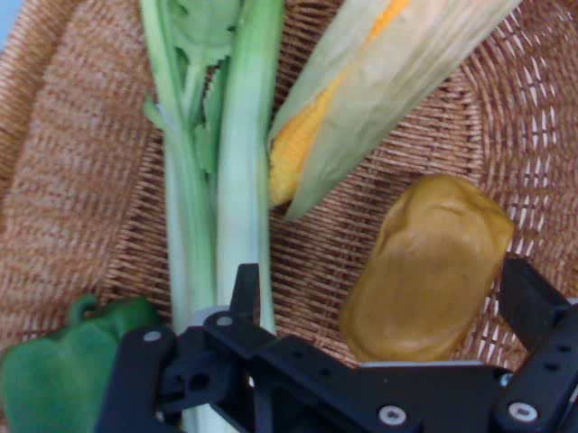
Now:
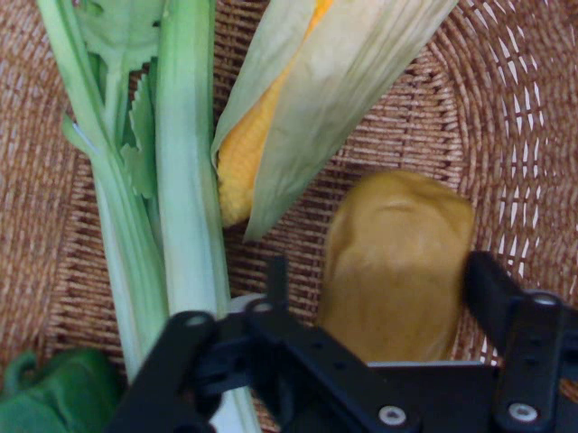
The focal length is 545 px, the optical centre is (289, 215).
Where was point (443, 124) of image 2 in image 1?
[469, 136]
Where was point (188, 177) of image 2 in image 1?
[246, 158]
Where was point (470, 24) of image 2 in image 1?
[500, 53]
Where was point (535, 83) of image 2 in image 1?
[551, 107]
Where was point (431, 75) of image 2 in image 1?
[461, 93]
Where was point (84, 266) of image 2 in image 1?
[143, 229]
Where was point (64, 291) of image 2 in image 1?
[123, 249]
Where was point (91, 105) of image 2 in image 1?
[173, 89]
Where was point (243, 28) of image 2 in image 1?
[302, 39]
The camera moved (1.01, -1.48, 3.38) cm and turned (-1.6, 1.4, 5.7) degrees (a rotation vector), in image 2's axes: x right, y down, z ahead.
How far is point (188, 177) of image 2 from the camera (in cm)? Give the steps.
Same point in image 1: (246, 158)
Lens distortion: small
With the camera's turn undone = (246, 158) rotated by (1.6, -1.4, -5.7) degrees = (226, 148)
Disparity in x = 226 - 188 = 38 px
Pixels from centre = 226 - 289 = -63 px
Depth = (focal length · move right - pixels from centre · move ahead) / disparity = (545 · 1.01 - (-63) · 3.38) / 38 = (550.45 - (-212.94)) / 38 = 763.39 / 38 = 20.1 cm
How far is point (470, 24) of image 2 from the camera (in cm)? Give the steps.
Same point in image 1: (500, 53)
Lens distortion: small
With the camera's turn undone = (500, 53) rotated by (1.6, -1.4, -5.7) degrees = (469, 18)
Disparity in y = 18 - 24 = -6 px, too small to triangulate
Estimated depth ≈ 22.8 cm
